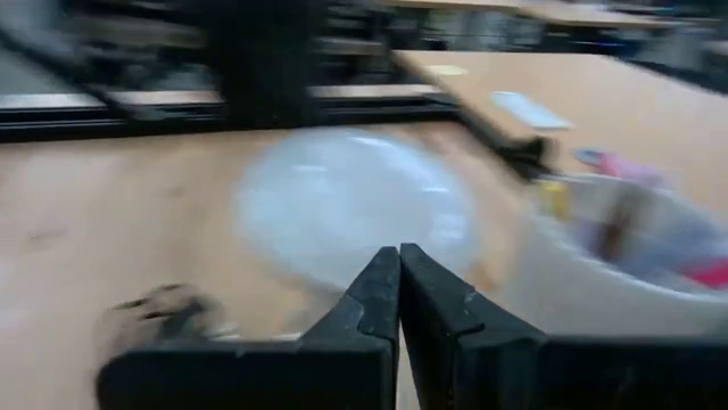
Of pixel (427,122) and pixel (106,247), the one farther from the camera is pixel (427,122).
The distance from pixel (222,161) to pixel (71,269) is 19.8 cm.
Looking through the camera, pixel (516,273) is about 24.8 cm away.
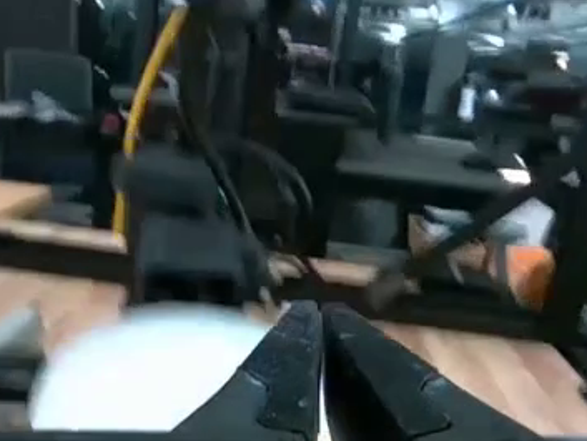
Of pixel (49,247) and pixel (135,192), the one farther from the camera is pixel (49,247).
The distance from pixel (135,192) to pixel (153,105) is 72.5 cm.
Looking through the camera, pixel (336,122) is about 97.4 cm away.
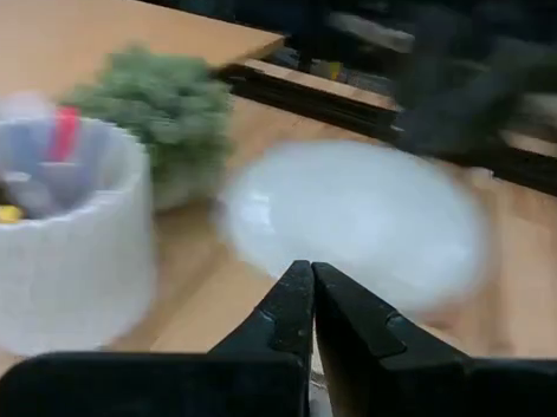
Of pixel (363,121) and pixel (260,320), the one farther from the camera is pixel (363,121).
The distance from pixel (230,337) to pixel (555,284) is 40.2 cm.
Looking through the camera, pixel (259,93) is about 60.5 cm away.
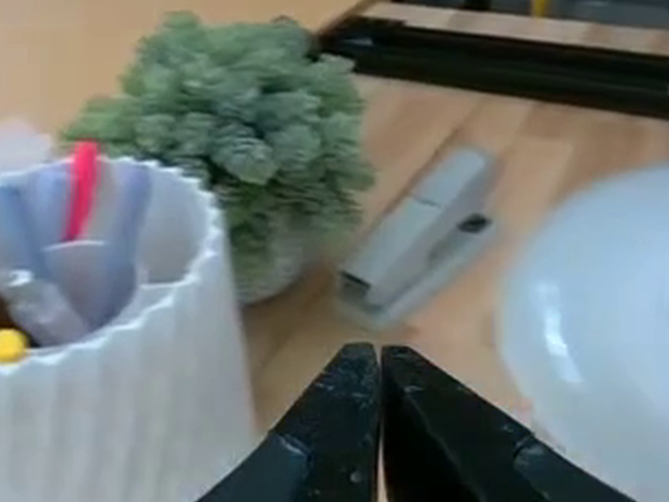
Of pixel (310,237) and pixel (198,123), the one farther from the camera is pixel (310,237).
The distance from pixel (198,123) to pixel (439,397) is 23.7 cm.
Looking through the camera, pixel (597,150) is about 49.6 cm away.
